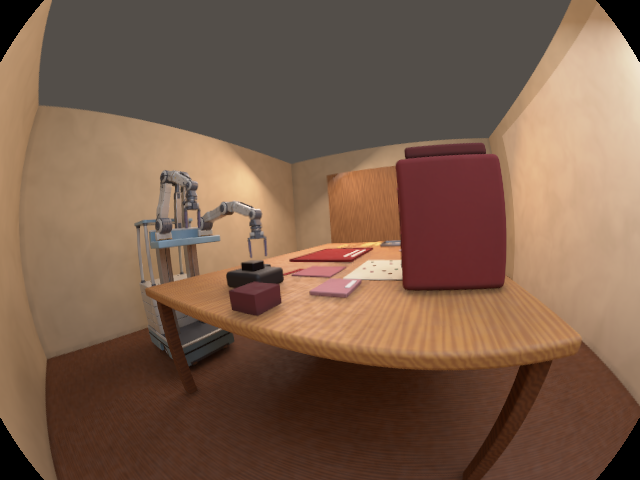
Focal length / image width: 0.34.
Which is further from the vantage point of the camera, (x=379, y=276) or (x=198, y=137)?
(x=198, y=137)

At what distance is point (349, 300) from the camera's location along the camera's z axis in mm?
722

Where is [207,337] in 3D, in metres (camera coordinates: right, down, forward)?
(-0.866, 0.750, 1.431)

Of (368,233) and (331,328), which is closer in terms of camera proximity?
(331,328)

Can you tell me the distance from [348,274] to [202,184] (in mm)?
2584

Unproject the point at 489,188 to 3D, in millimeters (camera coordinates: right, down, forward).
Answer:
(570, -173, 574)

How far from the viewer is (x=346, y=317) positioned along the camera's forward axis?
583 millimetres

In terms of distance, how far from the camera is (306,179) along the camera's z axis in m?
4.64

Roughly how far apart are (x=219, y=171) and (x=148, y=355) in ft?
8.61

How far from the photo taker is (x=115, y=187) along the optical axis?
1583 mm

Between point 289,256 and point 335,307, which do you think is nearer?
point 335,307

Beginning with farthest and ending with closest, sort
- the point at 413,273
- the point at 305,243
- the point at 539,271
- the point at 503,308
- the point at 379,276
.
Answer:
the point at 305,243 → the point at 539,271 → the point at 379,276 → the point at 413,273 → the point at 503,308

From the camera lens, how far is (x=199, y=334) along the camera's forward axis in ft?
4.70

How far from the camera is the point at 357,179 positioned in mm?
4032

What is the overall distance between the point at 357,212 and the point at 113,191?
3.84 metres

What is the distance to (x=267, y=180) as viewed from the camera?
4.02 m

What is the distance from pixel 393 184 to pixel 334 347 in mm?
3757

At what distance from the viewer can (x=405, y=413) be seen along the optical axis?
83.1 centimetres

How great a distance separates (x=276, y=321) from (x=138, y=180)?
2.48 meters

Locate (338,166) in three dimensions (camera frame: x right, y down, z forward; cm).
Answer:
(37.5, -149.2, 429.7)

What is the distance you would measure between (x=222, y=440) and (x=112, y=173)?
2564 millimetres

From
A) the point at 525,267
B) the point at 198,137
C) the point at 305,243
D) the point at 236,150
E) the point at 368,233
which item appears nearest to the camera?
the point at 525,267

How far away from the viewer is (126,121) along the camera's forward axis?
156.6cm
